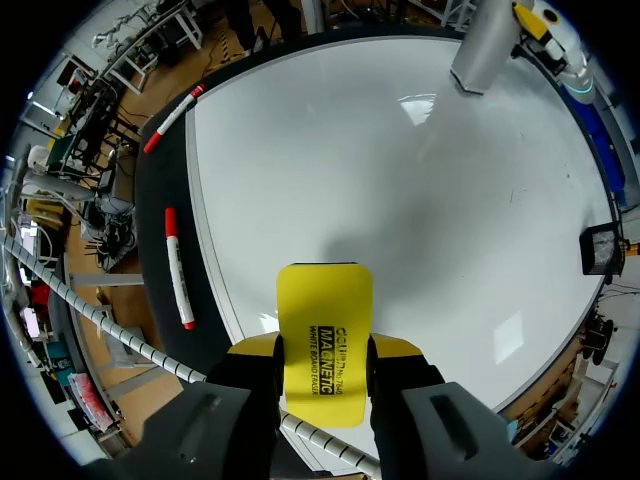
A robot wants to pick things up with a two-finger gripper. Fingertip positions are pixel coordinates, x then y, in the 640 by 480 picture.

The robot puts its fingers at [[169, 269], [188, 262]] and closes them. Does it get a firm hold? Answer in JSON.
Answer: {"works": true}

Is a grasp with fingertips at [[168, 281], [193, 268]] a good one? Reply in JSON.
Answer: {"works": true}

